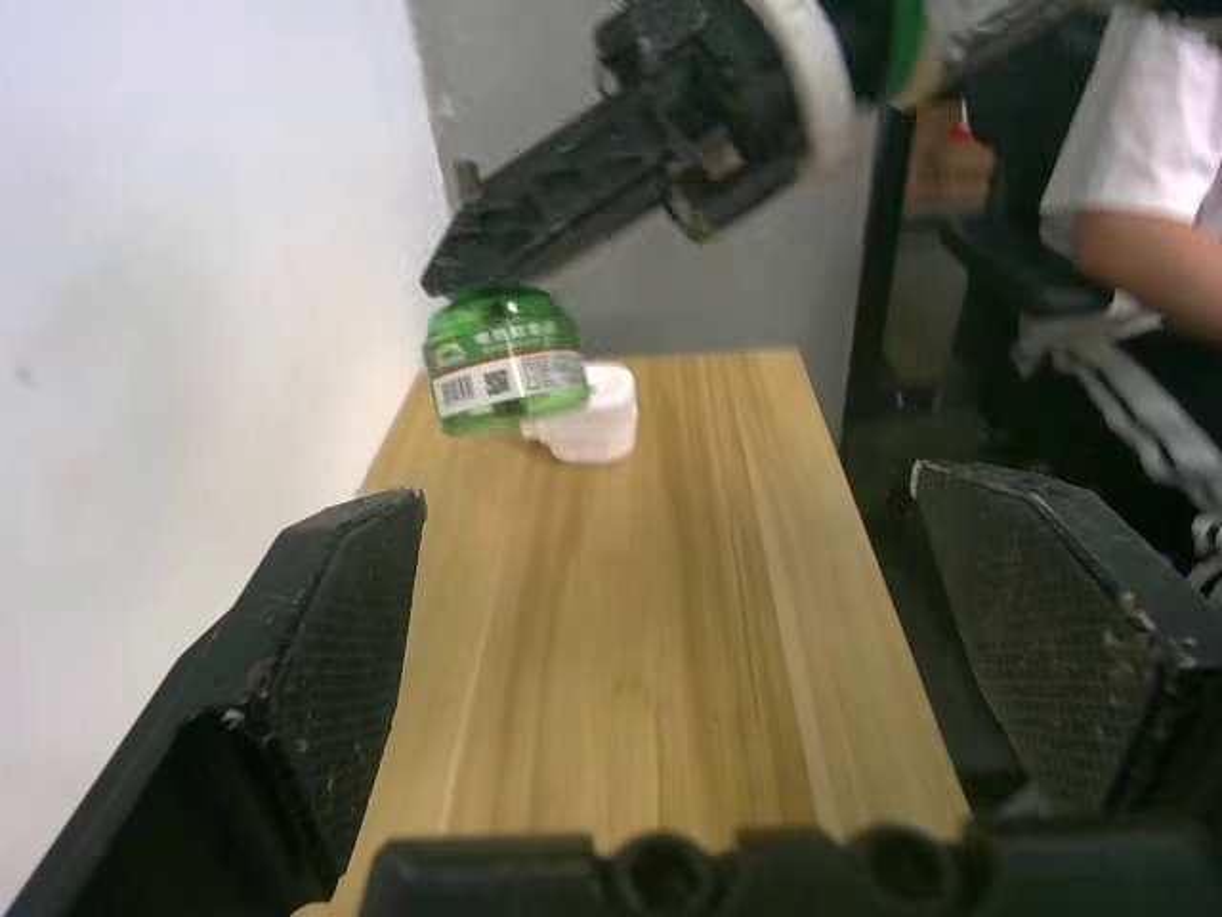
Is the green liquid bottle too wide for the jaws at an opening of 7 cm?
No.

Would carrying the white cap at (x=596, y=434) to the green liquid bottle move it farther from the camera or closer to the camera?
closer

